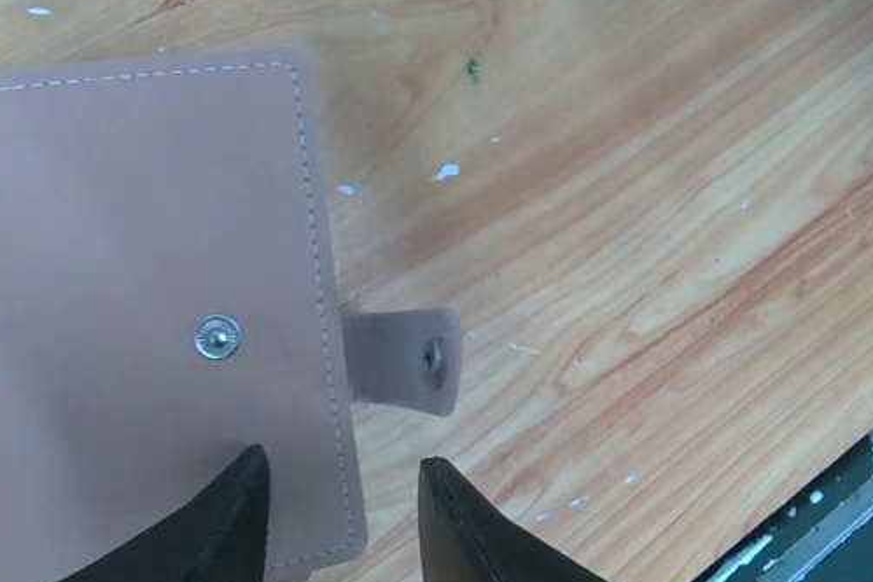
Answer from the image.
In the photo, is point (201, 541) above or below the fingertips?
below
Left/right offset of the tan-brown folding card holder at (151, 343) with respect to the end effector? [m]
0.036 meters to the left
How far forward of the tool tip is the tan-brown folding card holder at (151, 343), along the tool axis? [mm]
about 14 millimeters
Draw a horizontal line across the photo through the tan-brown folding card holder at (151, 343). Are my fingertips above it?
no
